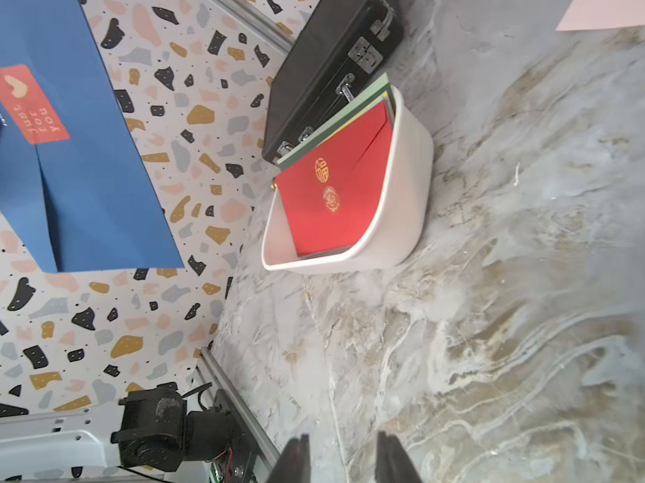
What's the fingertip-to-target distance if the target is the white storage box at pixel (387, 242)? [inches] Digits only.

8

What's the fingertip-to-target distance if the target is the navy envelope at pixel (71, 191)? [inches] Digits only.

9

